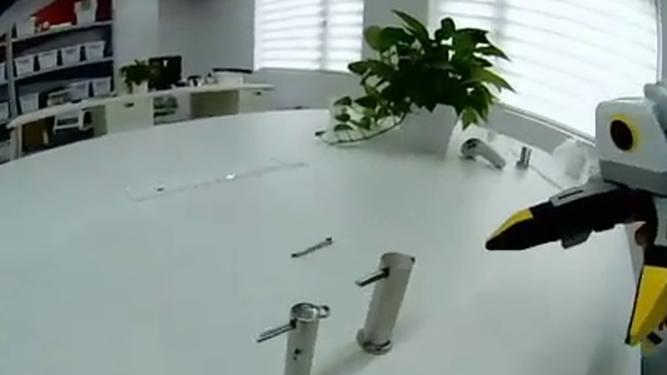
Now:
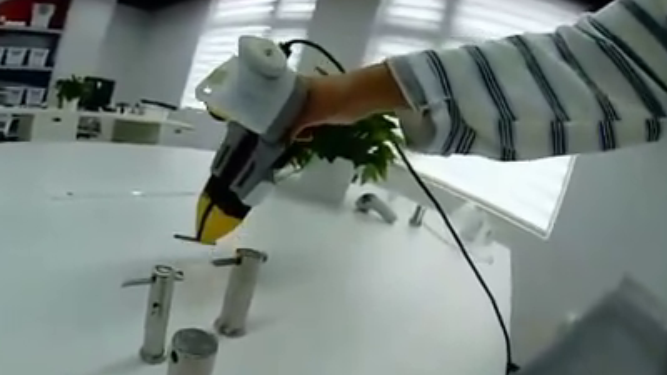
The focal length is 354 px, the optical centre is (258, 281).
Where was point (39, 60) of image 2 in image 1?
[96, 53]
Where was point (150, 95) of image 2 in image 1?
[221, 63]
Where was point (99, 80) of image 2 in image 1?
[164, 59]
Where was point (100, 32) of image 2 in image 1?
[152, 13]
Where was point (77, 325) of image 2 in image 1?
[196, 365]
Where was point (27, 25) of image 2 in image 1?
[74, 24]
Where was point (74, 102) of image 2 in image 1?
[143, 85]
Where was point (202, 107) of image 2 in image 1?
[276, 65]
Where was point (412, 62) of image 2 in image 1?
moved
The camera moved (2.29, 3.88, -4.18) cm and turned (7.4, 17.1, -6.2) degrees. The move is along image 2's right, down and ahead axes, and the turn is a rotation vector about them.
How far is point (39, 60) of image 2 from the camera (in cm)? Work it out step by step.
Same point in image 1: (96, 53)
Lens distortion: too large to triangulate
Depth ≈ 341.1 cm
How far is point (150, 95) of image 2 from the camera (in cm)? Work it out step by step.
Same point in image 1: (221, 63)
Lens distortion: too large to triangulate
Depth ≈ 432.6 cm
